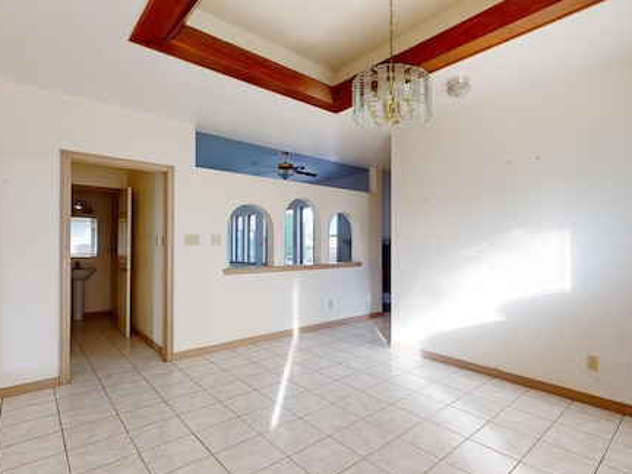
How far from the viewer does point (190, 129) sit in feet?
12.7

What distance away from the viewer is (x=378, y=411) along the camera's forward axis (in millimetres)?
2535

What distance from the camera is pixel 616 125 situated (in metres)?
2.43

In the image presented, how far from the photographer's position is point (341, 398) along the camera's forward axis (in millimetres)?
2766

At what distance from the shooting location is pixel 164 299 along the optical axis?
3821mm

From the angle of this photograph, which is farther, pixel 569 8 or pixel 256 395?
pixel 256 395

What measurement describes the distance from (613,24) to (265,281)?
3875 millimetres

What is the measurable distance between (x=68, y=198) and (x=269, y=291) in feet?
7.39

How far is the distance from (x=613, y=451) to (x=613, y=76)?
8.16 ft

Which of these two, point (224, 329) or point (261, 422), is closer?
point (261, 422)

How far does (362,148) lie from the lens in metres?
4.70

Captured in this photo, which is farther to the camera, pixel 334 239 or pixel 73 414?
pixel 334 239

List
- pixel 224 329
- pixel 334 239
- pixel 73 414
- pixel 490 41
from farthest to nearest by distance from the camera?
pixel 334 239, pixel 224 329, pixel 73 414, pixel 490 41

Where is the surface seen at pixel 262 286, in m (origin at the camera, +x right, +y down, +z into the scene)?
(-0.63, 0.60, 4.46)

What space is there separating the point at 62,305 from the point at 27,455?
133cm

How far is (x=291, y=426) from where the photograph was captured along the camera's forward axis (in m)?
2.37

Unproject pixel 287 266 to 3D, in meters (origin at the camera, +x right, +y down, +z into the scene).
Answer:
(-0.35, 0.39, 4.71)

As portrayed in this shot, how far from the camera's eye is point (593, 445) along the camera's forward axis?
2.03 m

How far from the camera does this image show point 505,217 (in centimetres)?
303

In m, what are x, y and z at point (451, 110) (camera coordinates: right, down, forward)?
(1.31, -1.21, 3.36)

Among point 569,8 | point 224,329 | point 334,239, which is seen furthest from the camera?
point 334,239

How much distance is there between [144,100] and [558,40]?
3198 mm

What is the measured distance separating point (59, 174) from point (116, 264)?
302cm
